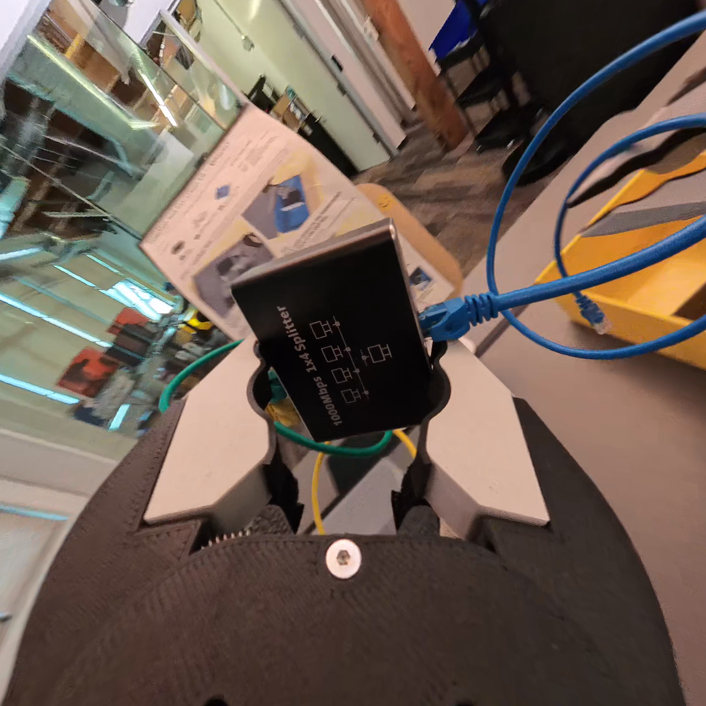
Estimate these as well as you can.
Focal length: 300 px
**Is point [532, 313] less than 0.9 m away from where the picture was taken?**
Yes

**Is point [147, 85] less than 1.4 m away from where the picture was taken?**
No

**Is point [561, 375] less than 0.19 m away from where the picture was taken?**
No

**Is point [480, 59] less than 0.9 m away from where the picture was taken?**
No

**Is point [444, 125] less than 1.1 m away from where the picture was taken?**
No

**Is point [148, 411] less than 2 m away from where the picture was taken?**
No

**Estimate how far point [148, 411] lies from point [416, 428] in the physical scene.**
~3.66 m

